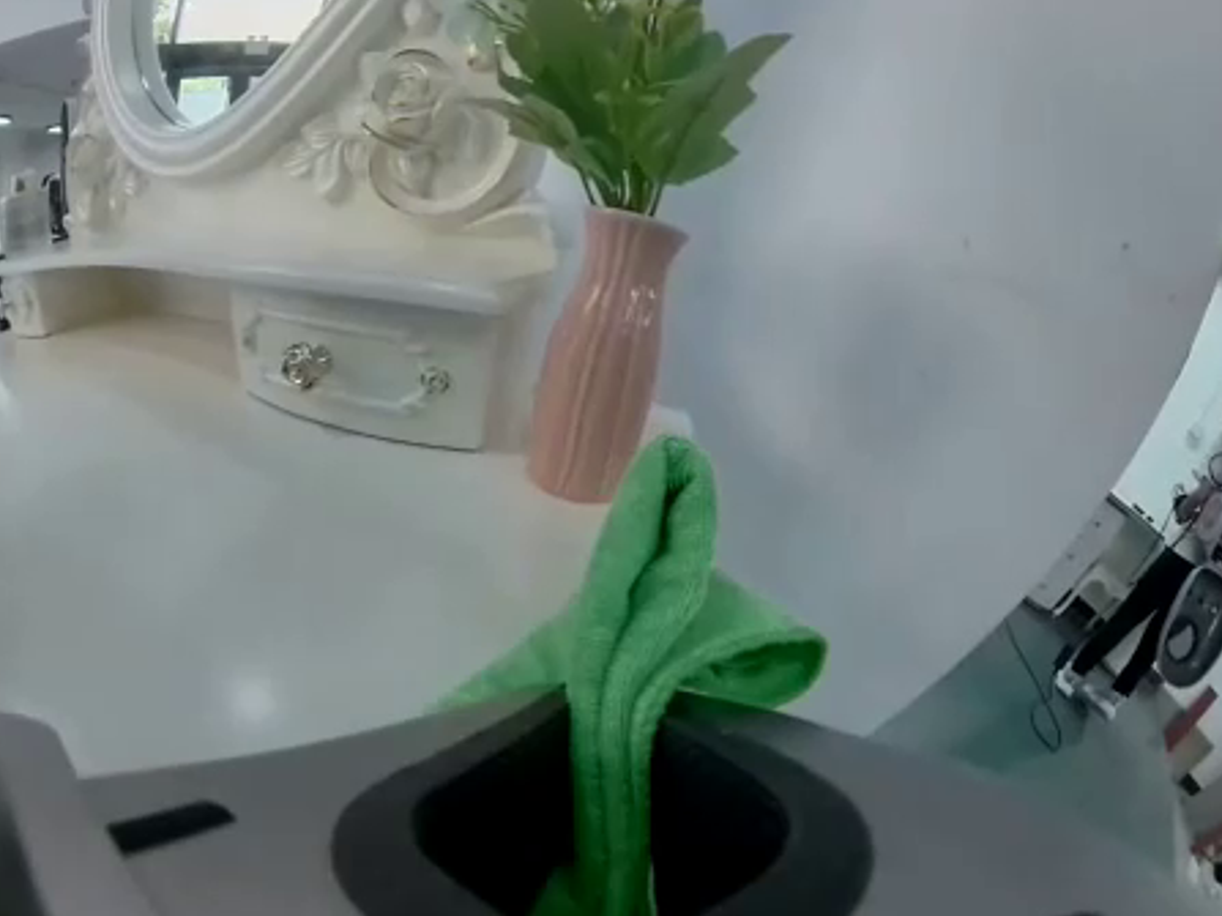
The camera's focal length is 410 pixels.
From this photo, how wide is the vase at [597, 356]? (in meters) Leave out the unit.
0.048

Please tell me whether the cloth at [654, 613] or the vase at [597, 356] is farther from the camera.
vase

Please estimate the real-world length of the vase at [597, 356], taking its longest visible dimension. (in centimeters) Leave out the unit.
12.8

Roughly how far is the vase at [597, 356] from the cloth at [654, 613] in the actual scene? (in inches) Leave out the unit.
4.4

